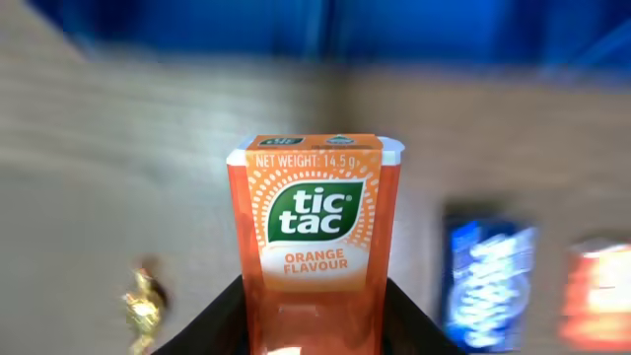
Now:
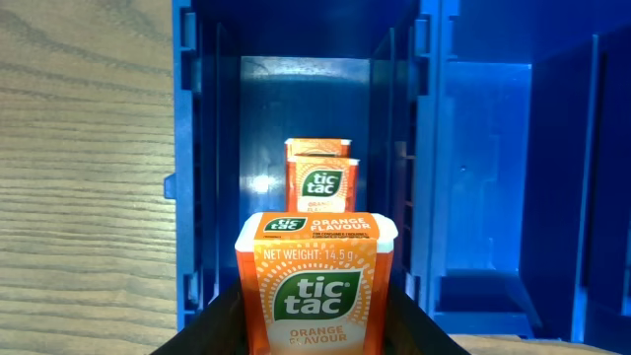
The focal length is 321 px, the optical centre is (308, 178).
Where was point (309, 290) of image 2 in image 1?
moved
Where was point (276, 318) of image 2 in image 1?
moved
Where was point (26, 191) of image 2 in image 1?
out of view
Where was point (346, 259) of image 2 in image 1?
moved
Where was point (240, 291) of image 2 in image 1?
on the gripper
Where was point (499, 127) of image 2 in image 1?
out of view
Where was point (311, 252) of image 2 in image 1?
moved
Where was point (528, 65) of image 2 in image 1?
out of view
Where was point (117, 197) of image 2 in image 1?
out of view
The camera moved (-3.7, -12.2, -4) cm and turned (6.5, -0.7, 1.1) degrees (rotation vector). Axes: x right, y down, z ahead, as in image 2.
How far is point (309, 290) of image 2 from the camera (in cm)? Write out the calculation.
Same point in image 1: it moved, so can't triangulate
Depth ≈ 7.7 cm
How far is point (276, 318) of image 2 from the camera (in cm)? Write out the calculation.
Same point in image 1: it moved, so can't triangulate
Depth ≈ 7.9 cm
